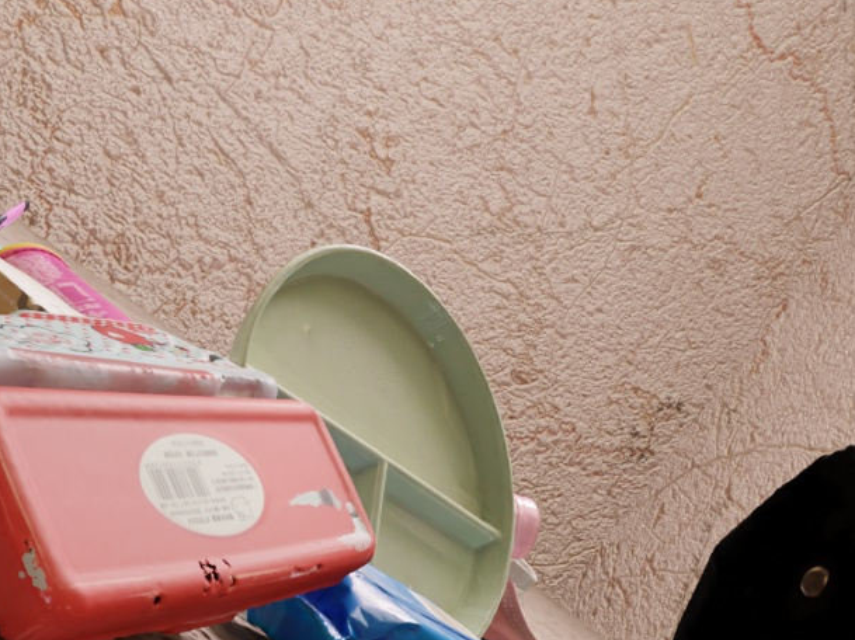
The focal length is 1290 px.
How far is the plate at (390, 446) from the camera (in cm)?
67.6
